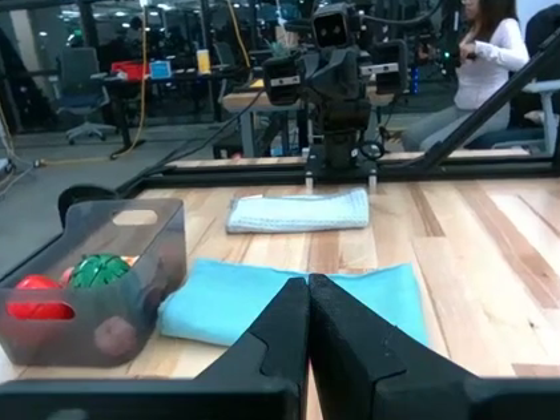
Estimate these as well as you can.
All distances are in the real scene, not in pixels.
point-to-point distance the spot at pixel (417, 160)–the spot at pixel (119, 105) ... 4.139m
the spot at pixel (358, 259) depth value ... 0.502m
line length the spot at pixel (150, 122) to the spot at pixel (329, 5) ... 4.272m
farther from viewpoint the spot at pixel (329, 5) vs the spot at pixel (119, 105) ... the spot at pixel (119, 105)
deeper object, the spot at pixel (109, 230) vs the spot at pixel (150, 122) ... the spot at pixel (150, 122)
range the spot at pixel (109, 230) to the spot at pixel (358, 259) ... 0.299m
